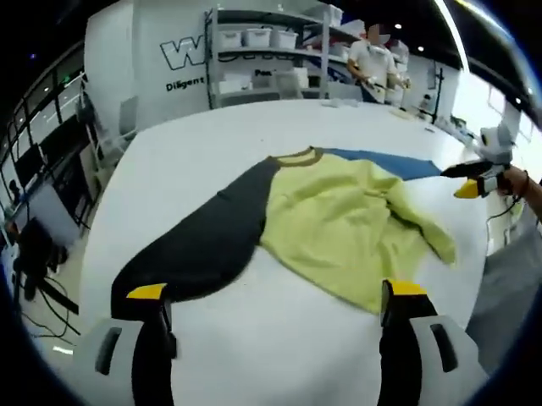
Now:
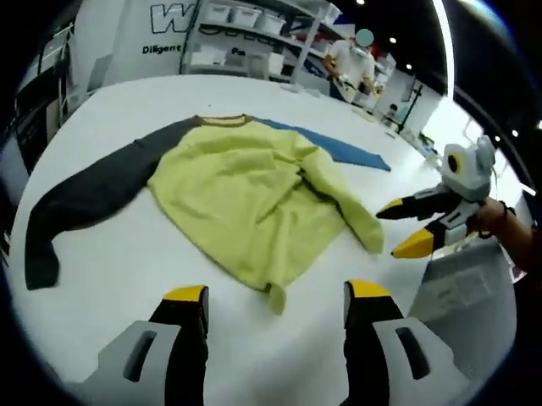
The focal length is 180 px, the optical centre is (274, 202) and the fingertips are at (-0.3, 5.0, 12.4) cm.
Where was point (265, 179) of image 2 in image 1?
[364, 219]
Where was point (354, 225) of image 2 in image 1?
[434, 243]
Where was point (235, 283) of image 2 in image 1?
[366, 314]
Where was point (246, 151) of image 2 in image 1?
[338, 193]
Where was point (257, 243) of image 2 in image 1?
[374, 278]
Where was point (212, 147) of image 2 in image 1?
[305, 192]
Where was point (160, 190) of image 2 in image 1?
[278, 247]
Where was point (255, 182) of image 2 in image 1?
[357, 223]
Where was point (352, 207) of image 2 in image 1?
[433, 229]
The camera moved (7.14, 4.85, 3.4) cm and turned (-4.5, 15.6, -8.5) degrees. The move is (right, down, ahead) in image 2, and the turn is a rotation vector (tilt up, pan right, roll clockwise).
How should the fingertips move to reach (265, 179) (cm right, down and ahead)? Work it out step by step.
Match in image 1: (364, 219)
Lens distortion: too large to triangulate
Depth ≈ 24.1 cm
Right of the camera = (x - centre x) · depth / focal length = (265 - 274) · 24.1 / 180 = -1.2 cm
Down from the camera = (y - centre y) · depth / focal length = (179 - 202) · 24.1 / 180 = -3.1 cm
From the fingertips = (right, down, depth) - fingertips = (-1.2, -3.1, 24.1) - (-0.3, 5.0, 12.4) = (-0.9, -8.1, 11.7) cm
Between the fingers? no
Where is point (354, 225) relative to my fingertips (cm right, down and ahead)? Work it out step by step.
Match in image 1: (434, 243)
Lens distortion: too large to triangulate
Depth ≈ 22.3 cm
Right of the camera ≈ 10.6 cm
Down from the camera ≈ 3.1 cm
From the fingertips = (right, down, depth) - fingertips = (10.6, 3.1, 22.3) - (-0.3, 5.0, 12.4) = (10.9, -1.9, 9.9) cm
Between the fingers? no
